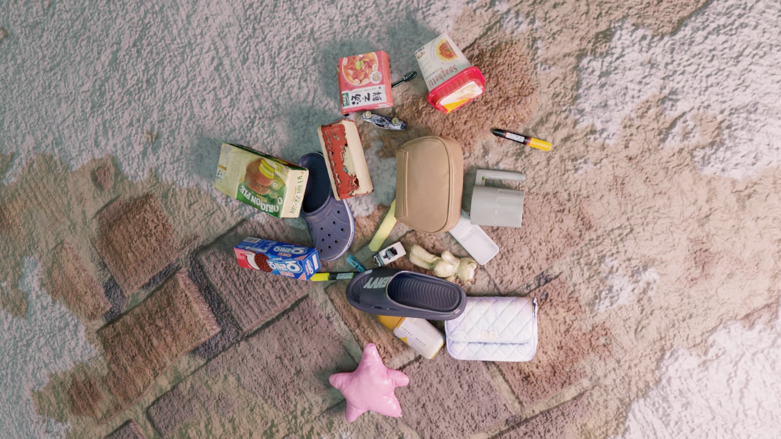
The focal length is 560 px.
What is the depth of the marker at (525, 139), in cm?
115.7
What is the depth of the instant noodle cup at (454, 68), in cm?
114.0
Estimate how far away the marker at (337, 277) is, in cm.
130.4
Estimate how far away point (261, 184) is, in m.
1.23
